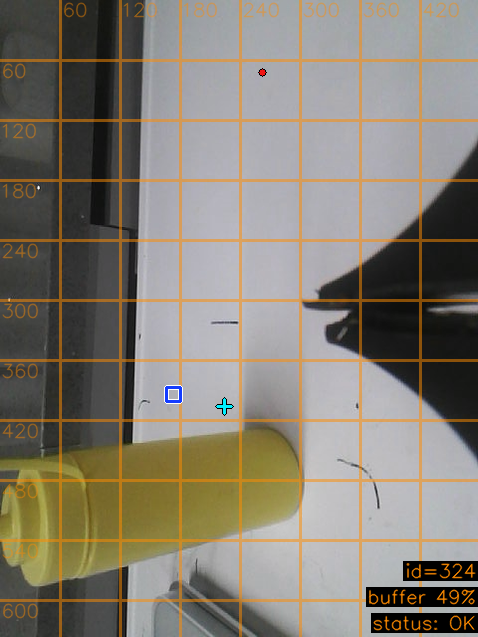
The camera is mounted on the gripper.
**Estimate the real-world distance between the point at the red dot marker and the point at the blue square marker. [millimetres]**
281 mm

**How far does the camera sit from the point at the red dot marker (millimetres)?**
370 mm

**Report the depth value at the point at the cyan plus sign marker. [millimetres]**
393 mm

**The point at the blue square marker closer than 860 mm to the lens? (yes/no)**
yes

